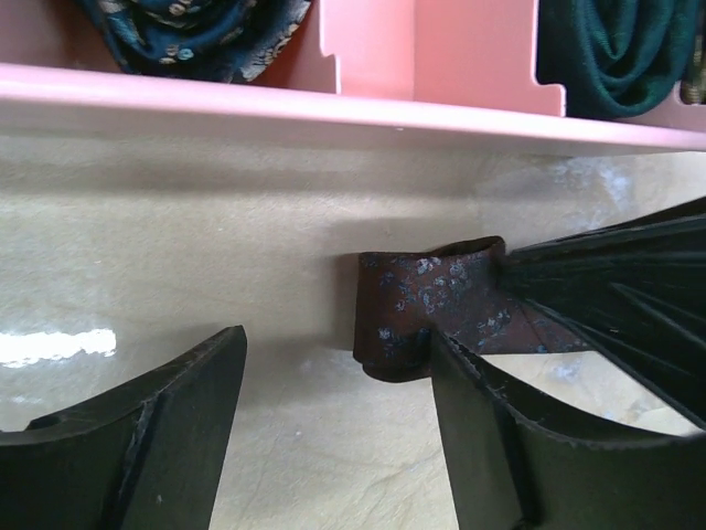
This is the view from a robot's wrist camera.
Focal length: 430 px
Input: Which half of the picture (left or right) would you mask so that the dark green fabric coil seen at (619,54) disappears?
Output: Right
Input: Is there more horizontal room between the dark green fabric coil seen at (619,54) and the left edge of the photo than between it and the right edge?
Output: Yes
